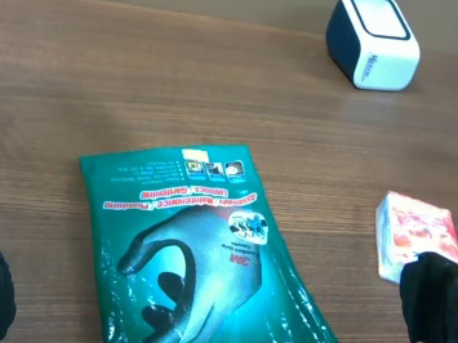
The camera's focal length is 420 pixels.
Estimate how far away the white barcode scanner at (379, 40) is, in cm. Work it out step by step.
Actual span ≈ 11.7 cm
Opposite edges: (326, 35), (417, 44)
Apparent span = √((417 − 326)² + (44 − 35)²) = 91 px
Distance = focal length × actual span / apparent span = 420 × 11.7 / 91 = 54.0 cm
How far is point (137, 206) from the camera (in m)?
0.287
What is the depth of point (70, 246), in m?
0.273
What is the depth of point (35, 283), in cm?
24.8
